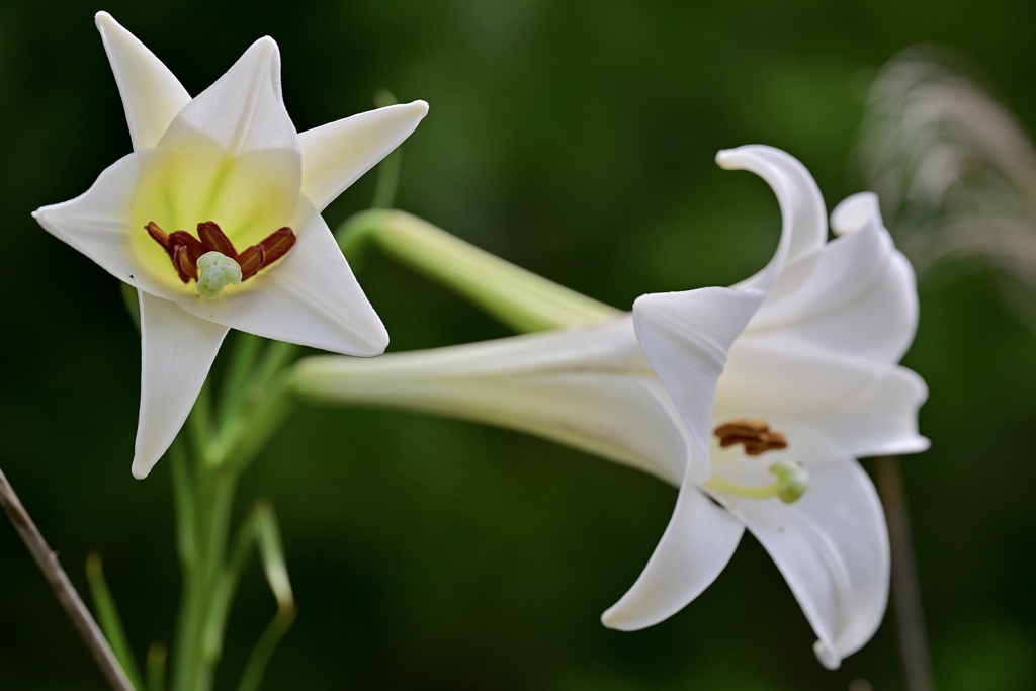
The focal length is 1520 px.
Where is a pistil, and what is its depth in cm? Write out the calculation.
Location: (776, 488)
Endpoints: (705, 486), (808, 480)
Size in pixels = √((808 - 705)² + (486 - 480)²) = 103 px
Real size ≈ 2.3 cm
Depth = focal length · real size / size in pixels = 1520 · 2.3 / 103 = 33.9 cm
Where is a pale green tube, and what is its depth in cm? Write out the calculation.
Location: (472, 271)
Endpoints: (348, 220), (607, 319)
Size in pixels = √((607 - 348)² + (319 - 220)²) = 277 px
Real size ≈ 7.0 cm
Depth = focal length · real size / size in pixels = 1520 · 7.0 / 277 = 38.4 cm
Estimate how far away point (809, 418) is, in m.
0.37
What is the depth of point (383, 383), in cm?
35.9
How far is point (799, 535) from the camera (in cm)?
34.7
